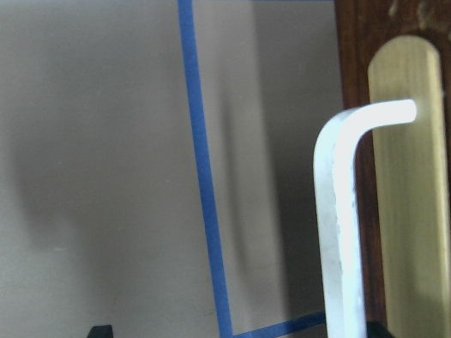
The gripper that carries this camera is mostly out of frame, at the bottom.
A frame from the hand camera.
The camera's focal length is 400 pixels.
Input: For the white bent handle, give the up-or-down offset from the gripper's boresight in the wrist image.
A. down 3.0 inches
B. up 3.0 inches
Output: B. up 3.0 inches
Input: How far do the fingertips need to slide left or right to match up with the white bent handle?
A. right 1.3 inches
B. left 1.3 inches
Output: A. right 1.3 inches
